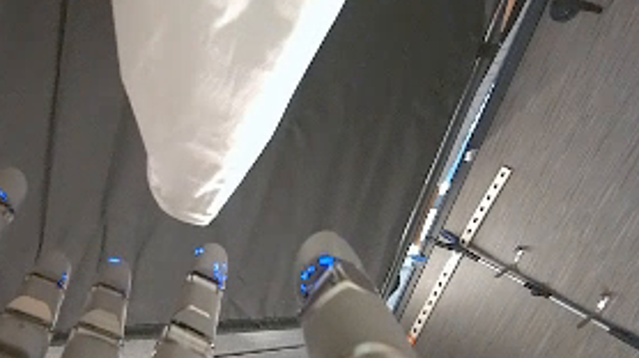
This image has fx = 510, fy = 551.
Who is nearer to the camera, the tissue seen at <210, 28> or the spot at pixel <364, 265>? Answer: The tissue seen at <210, 28>
Who is nearer to the camera, the spot at pixel <532, 118> or the spot at pixel <40, 8>? Answer: The spot at pixel <40, 8>
Who is nearer to the camera, the spot at pixel <545, 159> or the spot at pixel <419, 95>? Answer: The spot at pixel <419, 95>
What's the camera's distance to the spot at pixel <509, 65>? Answer: ~2.34 meters
Along the viewing direction, how far away is the spot at pixel <518, 118>? Answer: ~2.30 meters
What's the as-the-crow-flies distance from the tissue seen at <210, 28> to the spot at pixel <40, 8>? Answer: ~0.57 meters
Estimate the distance that separates the spot at pixel <545, 159> and the spot at pixel <419, 95>. Answer: ~1.31 meters
The spot at pixel <518, 118> and the spot at pixel <364, 265>: distance? Answer: ~1.37 meters
